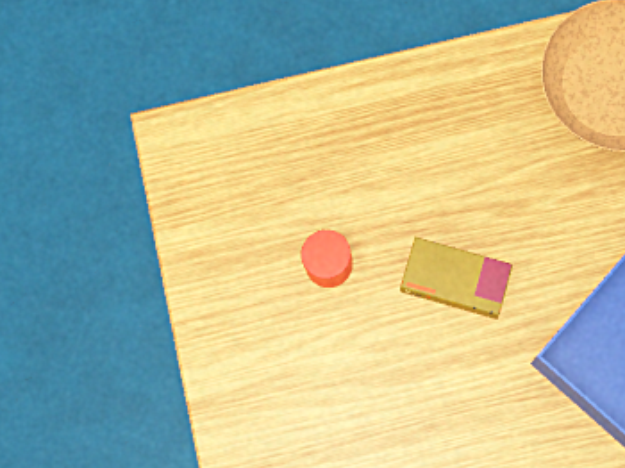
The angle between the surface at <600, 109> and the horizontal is 0°.
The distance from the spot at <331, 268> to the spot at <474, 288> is 10 cm.
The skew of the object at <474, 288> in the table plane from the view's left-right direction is 17°.
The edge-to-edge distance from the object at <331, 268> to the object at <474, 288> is 4 cm.
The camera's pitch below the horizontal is 78°.
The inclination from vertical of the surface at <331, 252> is 90°.
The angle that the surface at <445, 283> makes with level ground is 0°.
